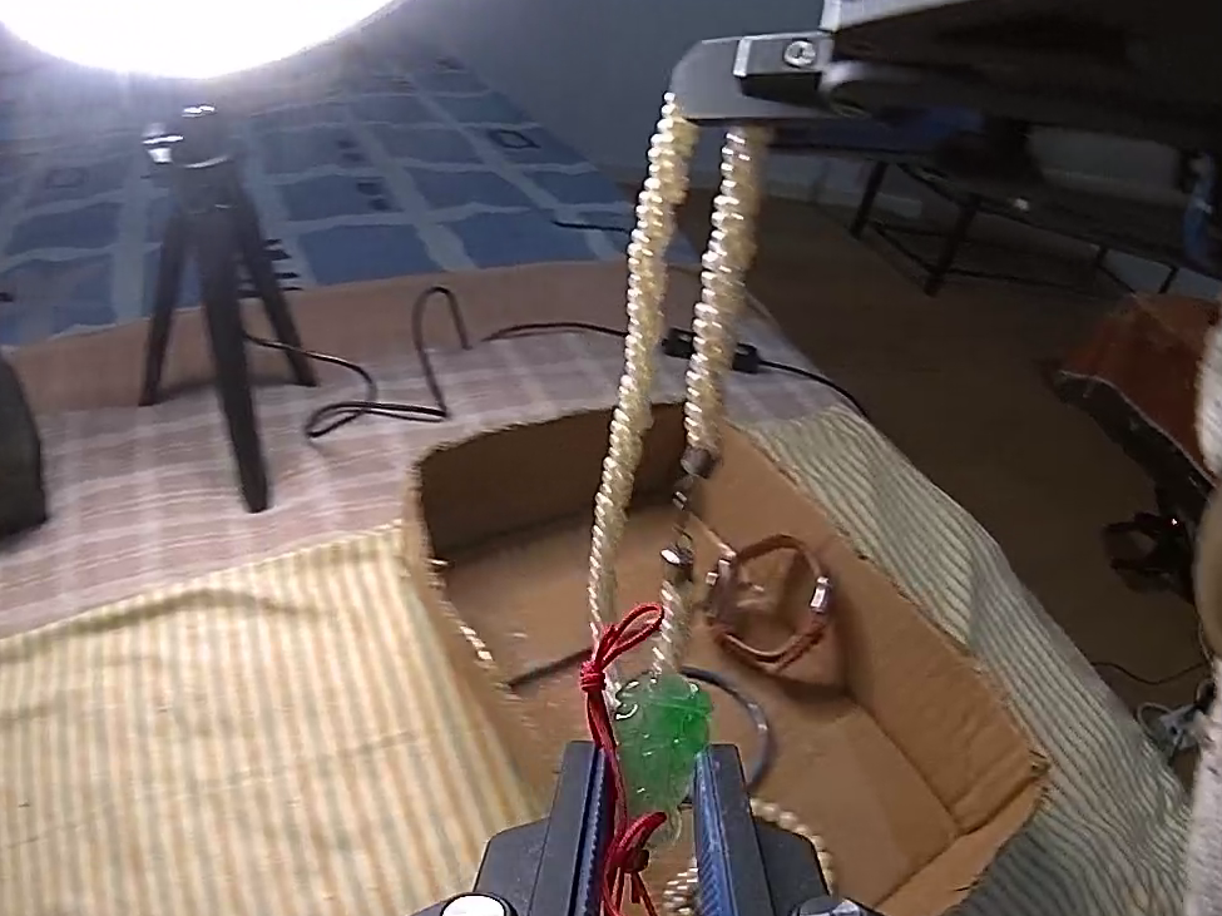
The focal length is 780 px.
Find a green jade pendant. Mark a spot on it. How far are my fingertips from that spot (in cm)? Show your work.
Where the fingertips would meet: pixel (642, 773), depth ~ 13.1 cm
Green jade pendant: pixel (658, 709), depth ~ 12.6 cm
Ahead = object depth - fingertip depth = 12.6 - 13.1 = -0.5 cm
Right of the fingertips ~ 0.3 cm
Down from the fingertips ~ -1.2 cm
Straight-line distance = sqrt(ahead**2 + right**2 + down**2) = sqrt((-0.5)**2 + 0.3**2 + (-1.2)**2) = 1.3 cm
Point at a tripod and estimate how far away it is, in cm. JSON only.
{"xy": [213, 223], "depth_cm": 29.7}
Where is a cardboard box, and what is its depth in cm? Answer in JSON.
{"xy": [903, 754], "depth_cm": 34.0}
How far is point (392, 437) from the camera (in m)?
0.421
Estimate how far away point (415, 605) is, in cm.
34.4
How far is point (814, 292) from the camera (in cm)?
157.6
